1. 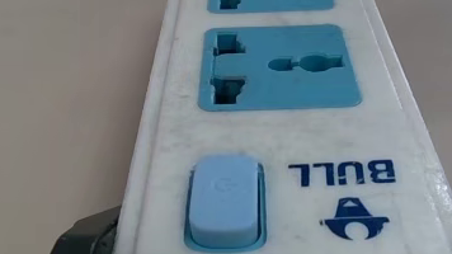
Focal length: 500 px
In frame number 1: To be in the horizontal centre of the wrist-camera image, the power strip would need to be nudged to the left.
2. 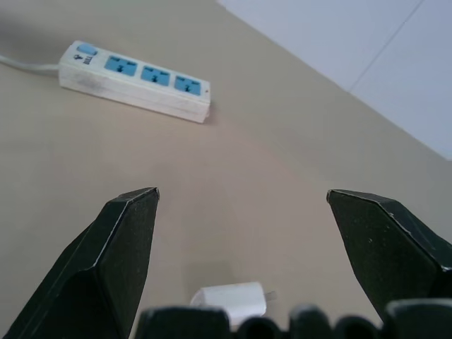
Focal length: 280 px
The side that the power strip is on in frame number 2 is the left.
